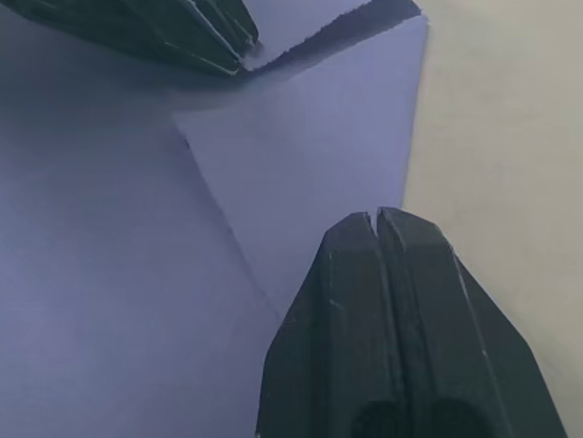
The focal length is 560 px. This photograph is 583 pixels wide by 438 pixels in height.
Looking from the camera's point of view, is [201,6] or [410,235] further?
[201,6]

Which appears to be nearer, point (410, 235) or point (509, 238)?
point (410, 235)

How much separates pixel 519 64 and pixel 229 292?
8.8 cm

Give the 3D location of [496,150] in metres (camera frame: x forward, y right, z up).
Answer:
(0.117, 0.044, 0.015)

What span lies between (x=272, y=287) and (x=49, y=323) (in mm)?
37

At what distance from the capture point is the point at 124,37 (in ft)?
0.35

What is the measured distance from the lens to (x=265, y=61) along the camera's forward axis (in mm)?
123

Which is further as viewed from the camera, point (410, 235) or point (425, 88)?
point (425, 88)

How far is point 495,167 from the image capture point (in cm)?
11.5

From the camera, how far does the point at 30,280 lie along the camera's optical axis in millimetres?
99

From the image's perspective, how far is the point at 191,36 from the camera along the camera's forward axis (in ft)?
0.36

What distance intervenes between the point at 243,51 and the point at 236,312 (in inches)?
2.22

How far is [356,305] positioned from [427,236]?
17 millimetres

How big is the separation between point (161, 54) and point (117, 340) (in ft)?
0.18

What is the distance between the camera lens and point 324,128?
0.372ft

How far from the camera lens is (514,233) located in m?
0.11

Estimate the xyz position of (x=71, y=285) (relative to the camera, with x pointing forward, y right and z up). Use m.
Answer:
(0.098, -0.037, -0.011)

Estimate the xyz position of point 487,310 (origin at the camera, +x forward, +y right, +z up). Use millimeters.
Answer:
(67, 24, -11)

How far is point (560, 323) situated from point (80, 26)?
10.4 cm

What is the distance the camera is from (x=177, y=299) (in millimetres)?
98

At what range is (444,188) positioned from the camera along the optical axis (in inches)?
4.40
